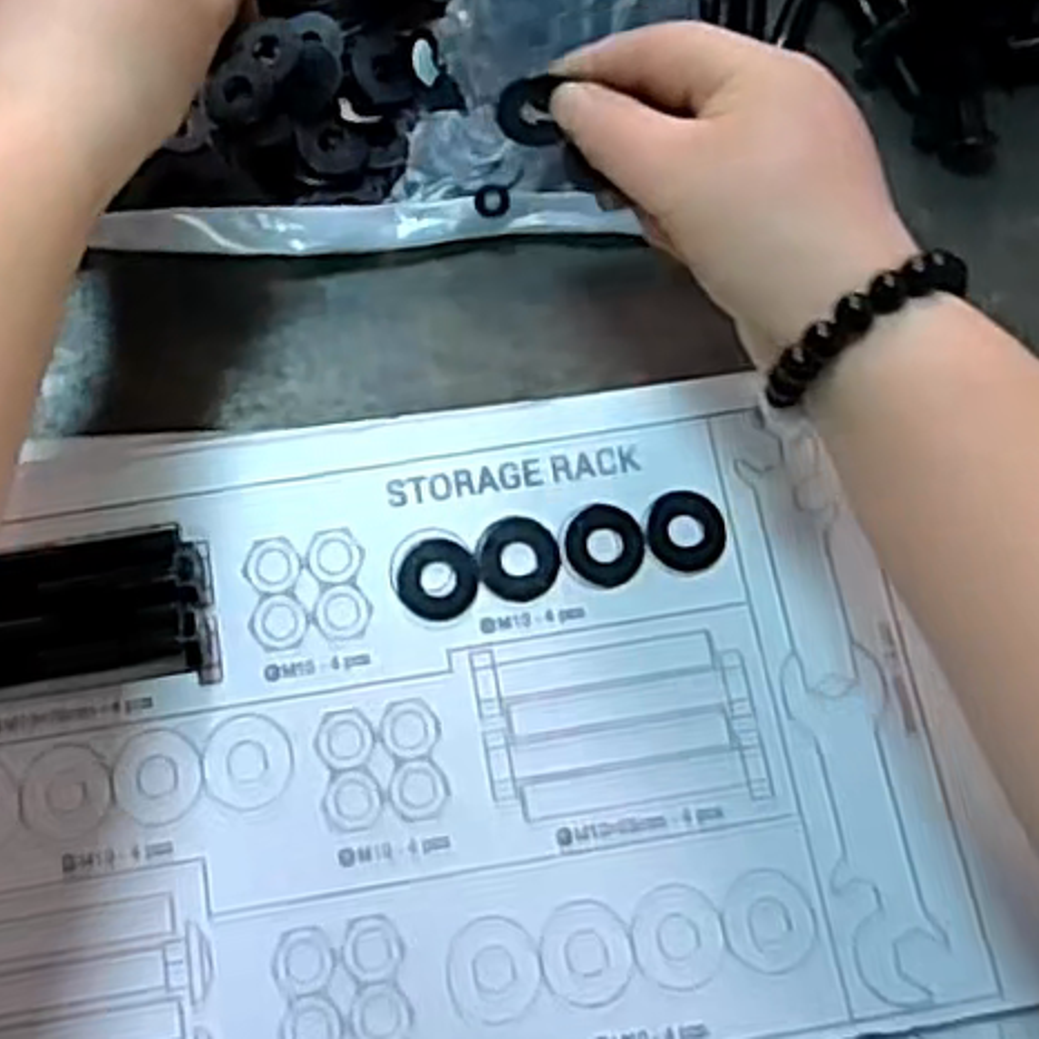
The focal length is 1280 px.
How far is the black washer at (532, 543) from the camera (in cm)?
38.2
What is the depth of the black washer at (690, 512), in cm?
38.7
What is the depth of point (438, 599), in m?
0.379
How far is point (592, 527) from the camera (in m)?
0.382
